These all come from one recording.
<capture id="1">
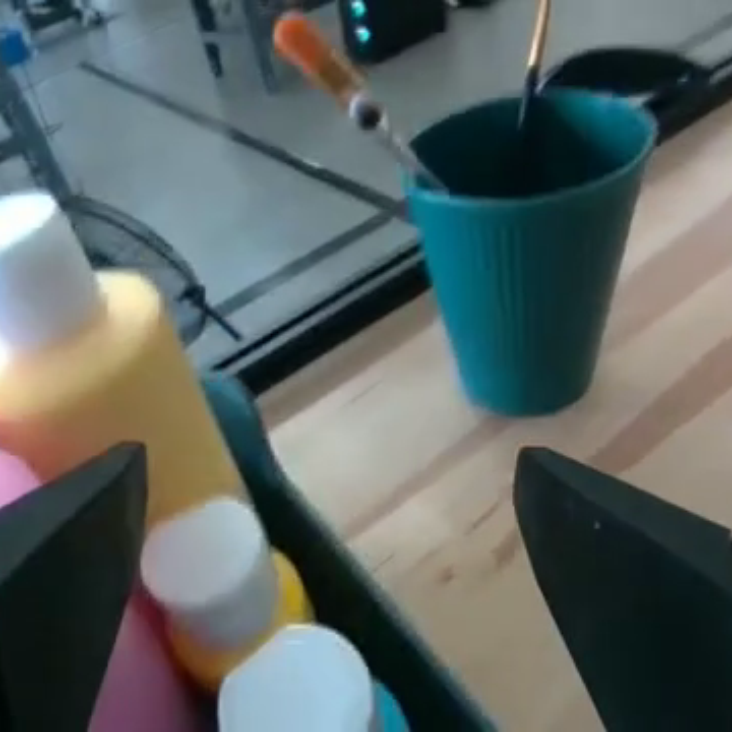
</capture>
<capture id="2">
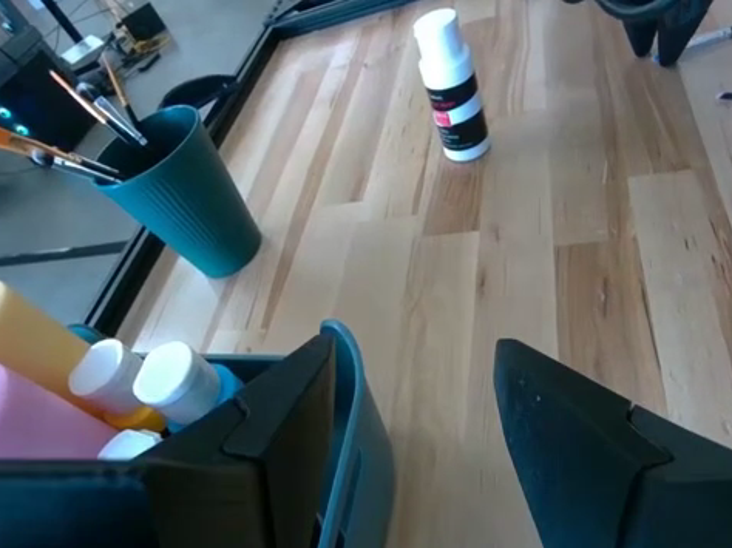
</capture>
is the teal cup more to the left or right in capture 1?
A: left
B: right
B
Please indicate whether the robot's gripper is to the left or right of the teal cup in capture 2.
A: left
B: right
B
